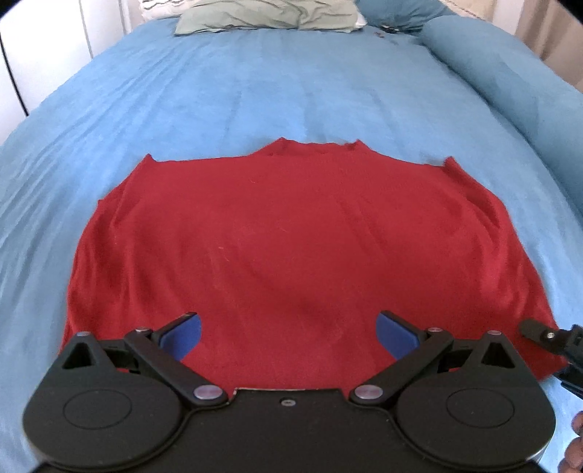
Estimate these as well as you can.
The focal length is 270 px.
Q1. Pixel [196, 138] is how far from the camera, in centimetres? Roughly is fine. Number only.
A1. 29

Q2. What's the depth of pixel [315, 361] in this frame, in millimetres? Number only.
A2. 165

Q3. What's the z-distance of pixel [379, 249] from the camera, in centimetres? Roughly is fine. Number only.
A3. 21

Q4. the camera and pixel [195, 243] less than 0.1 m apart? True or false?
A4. false

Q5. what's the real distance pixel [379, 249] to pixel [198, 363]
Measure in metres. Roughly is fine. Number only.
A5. 0.16

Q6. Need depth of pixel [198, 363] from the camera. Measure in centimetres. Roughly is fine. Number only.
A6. 16

